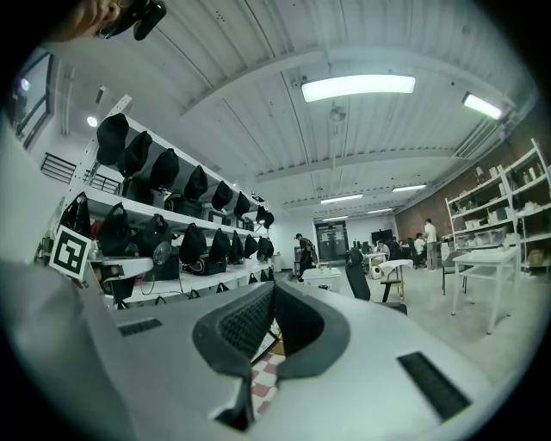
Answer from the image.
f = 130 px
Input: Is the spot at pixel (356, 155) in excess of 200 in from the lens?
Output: no
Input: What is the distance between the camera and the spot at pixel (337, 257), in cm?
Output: 462.1 cm
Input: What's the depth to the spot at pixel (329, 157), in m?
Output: 2.273 m
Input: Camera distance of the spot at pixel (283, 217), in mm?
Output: 4924 mm
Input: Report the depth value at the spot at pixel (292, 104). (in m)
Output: 1.287 m
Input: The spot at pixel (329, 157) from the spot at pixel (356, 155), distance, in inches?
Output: 21.9 in
